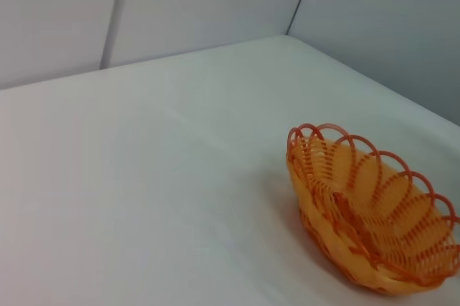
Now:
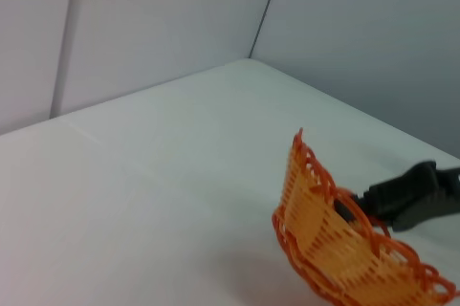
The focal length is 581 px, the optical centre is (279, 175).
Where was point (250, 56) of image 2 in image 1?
[287, 33]
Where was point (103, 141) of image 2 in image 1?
[148, 93]
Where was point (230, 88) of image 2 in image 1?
[266, 60]
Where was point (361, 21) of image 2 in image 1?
[397, 3]
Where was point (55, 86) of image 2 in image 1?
[107, 39]
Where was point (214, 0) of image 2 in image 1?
out of view
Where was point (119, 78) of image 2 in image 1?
[164, 39]
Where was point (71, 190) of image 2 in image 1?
[119, 132]
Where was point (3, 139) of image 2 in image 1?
[58, 83]
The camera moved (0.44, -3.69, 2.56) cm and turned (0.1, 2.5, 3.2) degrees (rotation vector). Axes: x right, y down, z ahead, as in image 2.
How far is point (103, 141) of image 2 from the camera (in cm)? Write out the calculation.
In image 1: (148, 93)
Lens distortion: small
Without the rotation = (148, 93) rotated by (-0.1, -2.5, -3.2) degrees = (117, 101)
Shift in y = 101 - 141 = -40 px
Pixels from centre = 101 - 175 = -74 px
Depth = (focal length * move down - pixels from centre * move ahead) / shift = (581 * (-3.69) - (-74) * 2.56) / (-40) = (-2143.89 - (-189.44)) / (-40) = -1954.45 / (-40) = 48.9 cm
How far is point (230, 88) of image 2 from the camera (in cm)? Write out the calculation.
In image 1: (266, 60)
Lens distortion: small
Without the rotation = (266, 60) rotated by (-0.1, -2.5, -3.2) degrees = (234, 62)
Shift in y = 62 - 88 = -26 px
Pixels from centre = 62 - 175 = -113 px
Depth = (focal length * move down - pixels from centre * move ahead) / shift = (581 * (-3.69) - (-113) * 2.56) / (-26) = (-2143.89 - (-289.28)) / (-26) = -1854.61 / (-26) = 71.3 cm
